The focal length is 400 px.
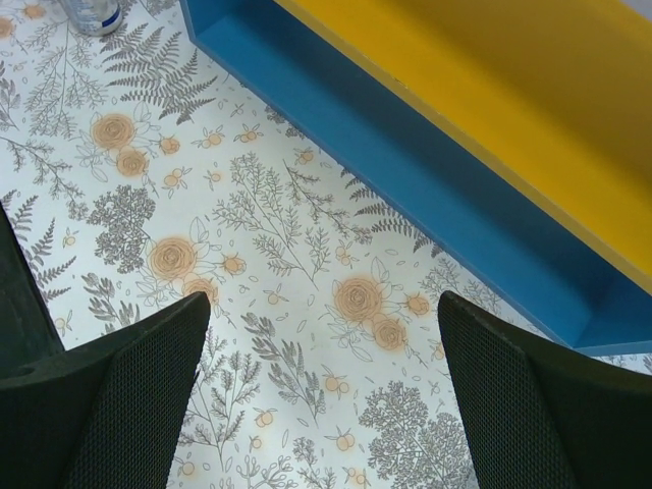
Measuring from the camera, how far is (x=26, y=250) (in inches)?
13.63

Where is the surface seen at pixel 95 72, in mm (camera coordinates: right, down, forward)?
(-239, -182, 409)

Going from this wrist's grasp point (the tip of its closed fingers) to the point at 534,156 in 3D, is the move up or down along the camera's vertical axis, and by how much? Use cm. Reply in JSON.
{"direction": "up", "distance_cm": 8.0}

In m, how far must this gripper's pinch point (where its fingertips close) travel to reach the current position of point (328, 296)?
0.216

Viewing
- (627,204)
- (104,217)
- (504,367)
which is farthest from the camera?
(104,217)

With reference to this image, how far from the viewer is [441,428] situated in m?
0.339

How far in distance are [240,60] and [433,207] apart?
253 mm

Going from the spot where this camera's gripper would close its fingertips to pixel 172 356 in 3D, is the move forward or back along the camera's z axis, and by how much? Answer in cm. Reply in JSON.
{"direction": "back", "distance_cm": 3.6}

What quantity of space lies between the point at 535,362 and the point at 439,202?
12.90 inches

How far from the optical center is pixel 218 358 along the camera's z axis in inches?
13.27

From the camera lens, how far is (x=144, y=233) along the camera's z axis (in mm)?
362

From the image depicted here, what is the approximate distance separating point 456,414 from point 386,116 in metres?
0.296

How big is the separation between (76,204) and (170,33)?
216 millimetres

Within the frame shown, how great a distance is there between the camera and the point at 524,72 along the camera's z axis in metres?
0.278

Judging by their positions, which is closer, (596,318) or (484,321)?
(484,321)

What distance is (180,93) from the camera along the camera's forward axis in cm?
41.3

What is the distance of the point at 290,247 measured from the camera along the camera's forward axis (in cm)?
37.5

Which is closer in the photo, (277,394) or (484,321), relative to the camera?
(484,321)

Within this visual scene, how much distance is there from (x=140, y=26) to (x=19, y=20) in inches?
4.71

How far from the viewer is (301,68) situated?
42.6 centimetres

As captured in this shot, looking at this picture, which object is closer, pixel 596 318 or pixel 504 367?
pixel 504 367

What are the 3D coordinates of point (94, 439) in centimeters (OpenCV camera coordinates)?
(-4.5, 3.7, 7.6)

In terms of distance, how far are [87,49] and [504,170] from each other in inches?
16.97

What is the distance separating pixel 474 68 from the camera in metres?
0.280

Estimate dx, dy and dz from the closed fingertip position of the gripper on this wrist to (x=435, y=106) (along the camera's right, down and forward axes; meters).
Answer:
(0.074, -0.114, 0.118)

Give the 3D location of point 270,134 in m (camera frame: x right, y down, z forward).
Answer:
(-0.057, -0.117, 0.409)

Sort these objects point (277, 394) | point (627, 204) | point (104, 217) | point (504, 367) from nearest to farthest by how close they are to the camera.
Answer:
point (504, 367), point (627, 204), point (277, 394), point (104, 217)
